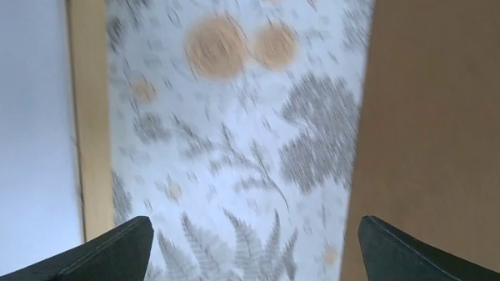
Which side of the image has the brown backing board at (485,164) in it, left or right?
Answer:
Right.
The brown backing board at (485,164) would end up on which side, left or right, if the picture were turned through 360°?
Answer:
Right.
